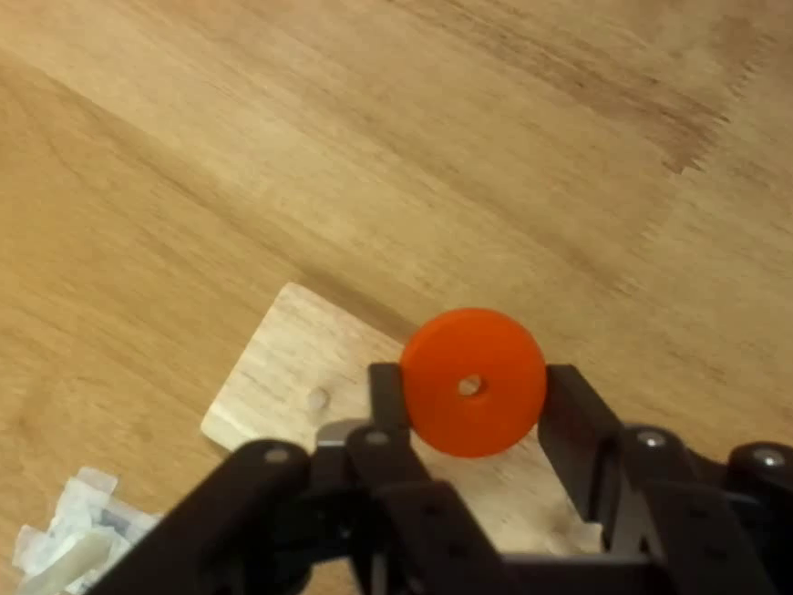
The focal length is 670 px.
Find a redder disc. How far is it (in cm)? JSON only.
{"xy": [470, 358], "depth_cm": 16.4}
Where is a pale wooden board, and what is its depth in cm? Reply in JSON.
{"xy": [313, 347], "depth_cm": 20.2}
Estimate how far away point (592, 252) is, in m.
0.22
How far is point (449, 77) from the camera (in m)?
0.22
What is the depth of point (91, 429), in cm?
21.2
